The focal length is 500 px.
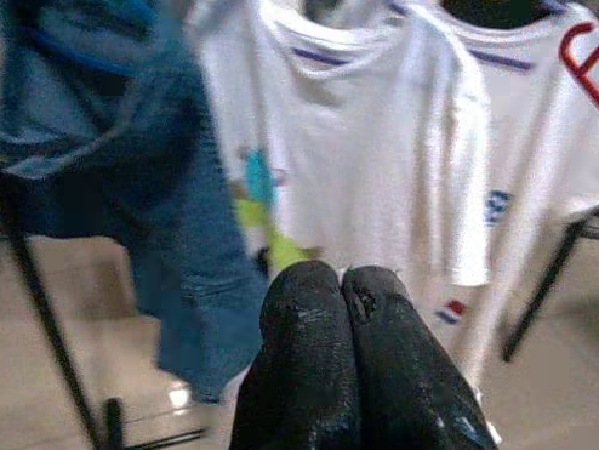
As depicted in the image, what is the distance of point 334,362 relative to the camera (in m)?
0.065

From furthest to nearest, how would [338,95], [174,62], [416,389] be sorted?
1. [338,95]
2. [174,62]
3. [416,389]

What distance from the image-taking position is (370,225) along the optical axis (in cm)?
61.9

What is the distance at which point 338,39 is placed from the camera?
0.530m

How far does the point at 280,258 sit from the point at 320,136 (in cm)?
19.6

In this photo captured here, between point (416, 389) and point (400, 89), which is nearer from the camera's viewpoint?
point (416, 389)

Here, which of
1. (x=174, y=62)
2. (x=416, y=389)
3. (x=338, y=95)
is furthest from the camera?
(x=338, y=95)

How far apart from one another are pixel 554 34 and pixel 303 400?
0.608m

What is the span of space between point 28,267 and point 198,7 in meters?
0.380

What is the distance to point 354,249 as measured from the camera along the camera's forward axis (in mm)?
648

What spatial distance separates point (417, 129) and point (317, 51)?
137 mm

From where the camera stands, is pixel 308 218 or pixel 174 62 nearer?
pixel 174 62

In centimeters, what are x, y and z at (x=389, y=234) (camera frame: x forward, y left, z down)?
(60.6, -11.1, 1.2)

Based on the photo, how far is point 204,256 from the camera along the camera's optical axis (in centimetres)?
49.7

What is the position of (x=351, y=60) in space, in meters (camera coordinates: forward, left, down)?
(0.539, -0.056, -0.177)

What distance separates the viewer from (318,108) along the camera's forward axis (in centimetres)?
57.2

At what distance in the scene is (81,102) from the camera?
0.463 meters

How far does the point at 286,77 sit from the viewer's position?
0.565m

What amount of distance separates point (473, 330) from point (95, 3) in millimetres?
634

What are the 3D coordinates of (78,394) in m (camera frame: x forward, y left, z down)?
(0.758, 0.347, 0.266)

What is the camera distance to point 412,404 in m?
0.059

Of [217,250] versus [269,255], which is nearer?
[217,250]

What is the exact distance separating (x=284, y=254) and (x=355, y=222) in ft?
0.404
